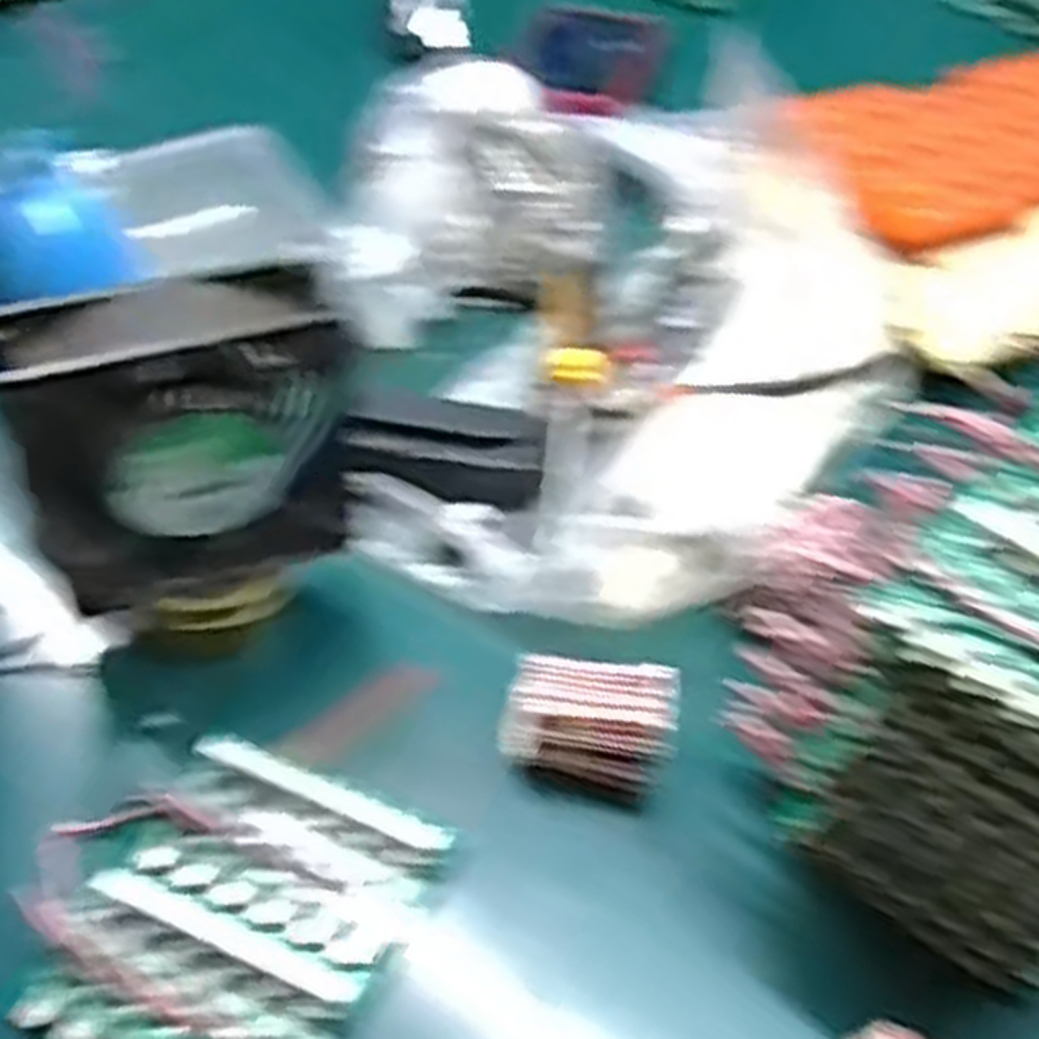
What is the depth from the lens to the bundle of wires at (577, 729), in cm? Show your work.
Edge pixels: (508, 689), (670, 742)
True size across the line of sight ≈ 6.7 cm
Size in the image = √((670 − 508)² + (742 − 689)²) = 170 px
Focal length ≈ 1300 px
Depth = focal length × true size / size in the image = 1300 × 6.7 / 170 = 51.2 cm
